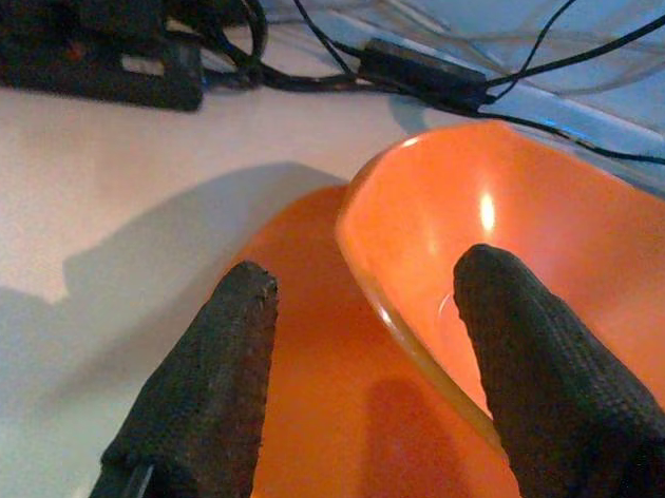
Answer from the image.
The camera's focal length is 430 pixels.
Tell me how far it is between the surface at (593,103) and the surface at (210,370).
The surface at (593,103) and the surface at (210,370) are 50.8 cm apart.
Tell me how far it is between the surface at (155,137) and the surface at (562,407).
The surface at (155,137) and the surface at (562,407) are 26.8 cm apart.
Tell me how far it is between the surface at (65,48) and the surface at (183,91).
The surface at (65,48) and the surface at (183,91) are 7.0 cm apart.
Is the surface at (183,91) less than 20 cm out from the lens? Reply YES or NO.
NO.
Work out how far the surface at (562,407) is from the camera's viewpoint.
From the lens, the surface at (562,407) is about 6.1 cm away.
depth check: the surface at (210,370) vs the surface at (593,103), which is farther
For the surface at (210,370) versus the surface at (593,103), the deeper object is the surface at (593,103).
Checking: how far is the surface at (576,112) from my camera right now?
The depth of the surface at (576,112) is 44.5 cm.
